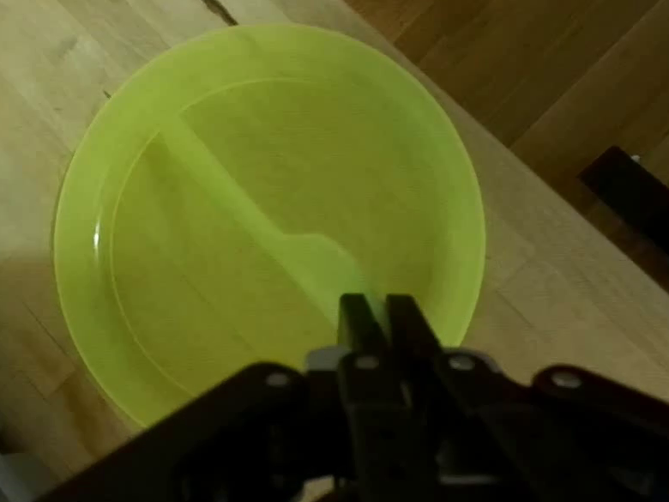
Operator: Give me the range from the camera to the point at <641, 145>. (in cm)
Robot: 115 centimetres
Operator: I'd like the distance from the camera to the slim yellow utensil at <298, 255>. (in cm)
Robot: 28 centimetres
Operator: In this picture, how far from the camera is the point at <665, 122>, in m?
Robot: 1.14 metres
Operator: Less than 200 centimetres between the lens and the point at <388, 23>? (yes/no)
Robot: yes
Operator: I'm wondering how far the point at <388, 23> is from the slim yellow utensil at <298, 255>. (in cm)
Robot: 104 centimetres
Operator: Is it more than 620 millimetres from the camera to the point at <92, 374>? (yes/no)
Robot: no
